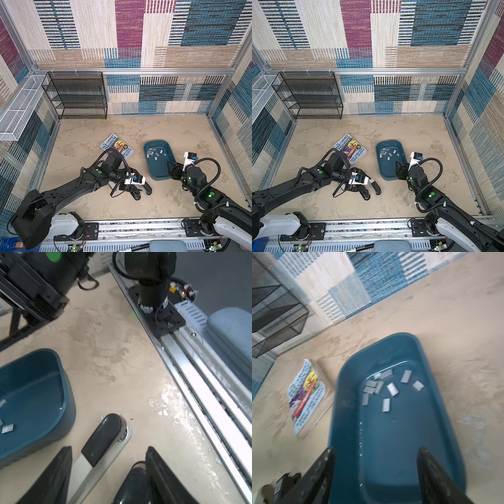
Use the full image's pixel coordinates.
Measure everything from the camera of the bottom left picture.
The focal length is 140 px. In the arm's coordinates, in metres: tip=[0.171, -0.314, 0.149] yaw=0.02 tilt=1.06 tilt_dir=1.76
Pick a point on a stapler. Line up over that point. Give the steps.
Stapler: pixel (103, 437)
Going straight down, the gripper lands at: (133, 463)
Gap right in the picture: about -0.027 m
Gap up in the picture: about 0.026 m
Picture right, in the arm's axes = (cos(yaw), sin(yaw)) = (cos(0.02), sin(0.02)) = (1.000, 0.020)
Picture up, in the arm's axes = (-sin(yaw), cos(yaw)) = (-0.020, 1.000)
Move = gap right * picture right + gap up * picture up = -0.027 * (1.000, 0.020) + 0.026 * (-0.020, 1.000) = (-0.028, 0.025) m
New position = tip + move = (0.171, -0.314) + (-0.028, 0.025) = (0.143, -0.289) m
Length of the move = sqrt((-0.028)^2 + 0.025^2) = 0.038 m
Lined up to begin with (within 0.02 m)? 0.038 >= 0.02, so no
